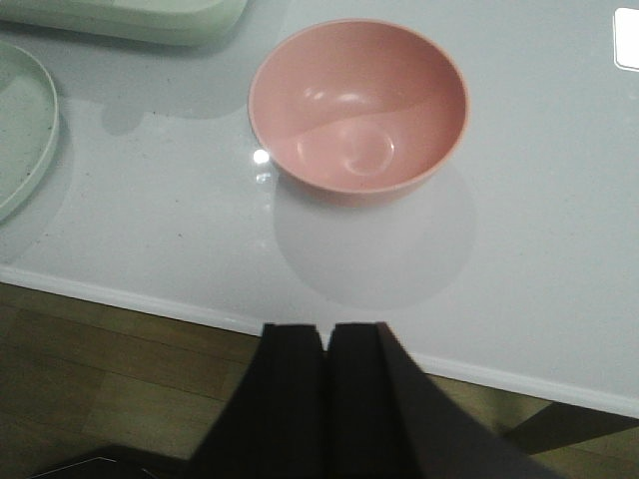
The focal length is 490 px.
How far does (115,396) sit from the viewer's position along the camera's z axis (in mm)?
1048

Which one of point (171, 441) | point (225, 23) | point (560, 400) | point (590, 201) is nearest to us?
point (560, 400)

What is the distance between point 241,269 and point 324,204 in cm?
7.2

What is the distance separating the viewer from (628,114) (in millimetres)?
364

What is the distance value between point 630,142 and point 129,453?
1024 millimetres

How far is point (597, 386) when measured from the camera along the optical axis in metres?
0.282

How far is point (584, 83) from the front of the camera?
0.378 metres

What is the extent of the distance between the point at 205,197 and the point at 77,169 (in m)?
0.095

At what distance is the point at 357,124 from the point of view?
35.2cm

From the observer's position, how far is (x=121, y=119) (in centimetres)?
37.0

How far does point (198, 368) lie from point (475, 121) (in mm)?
881

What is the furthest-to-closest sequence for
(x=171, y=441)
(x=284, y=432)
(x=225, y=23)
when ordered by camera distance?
(x=171, y=441) → (x=225, y=23) → (x=284, y=432)

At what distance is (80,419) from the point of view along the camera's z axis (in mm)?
1033

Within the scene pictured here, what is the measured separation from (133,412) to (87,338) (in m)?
0.200

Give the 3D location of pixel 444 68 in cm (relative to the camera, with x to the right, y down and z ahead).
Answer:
(8.4, -10.5, 32.4)

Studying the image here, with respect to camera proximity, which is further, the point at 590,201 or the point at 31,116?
the point at 31,116

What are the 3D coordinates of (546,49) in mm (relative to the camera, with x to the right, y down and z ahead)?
(183, -142, 394)

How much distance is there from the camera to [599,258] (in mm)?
316

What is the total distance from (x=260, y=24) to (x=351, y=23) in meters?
0.103

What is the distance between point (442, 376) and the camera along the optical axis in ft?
0.938

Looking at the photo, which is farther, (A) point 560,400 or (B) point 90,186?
(B) point 90,186

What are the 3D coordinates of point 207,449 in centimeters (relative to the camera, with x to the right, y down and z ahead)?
(-1.6, 3.2, 7.1)

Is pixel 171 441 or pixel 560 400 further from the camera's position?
pixel 171 441
